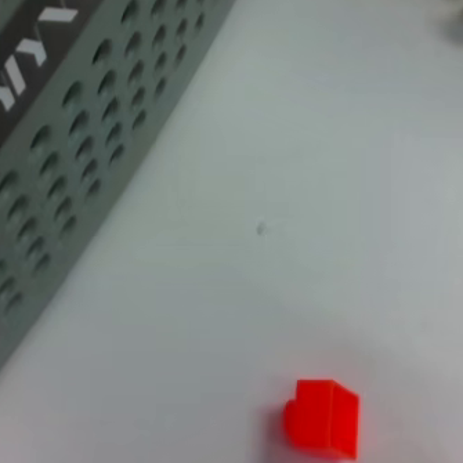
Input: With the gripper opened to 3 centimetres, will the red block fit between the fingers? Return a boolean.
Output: true
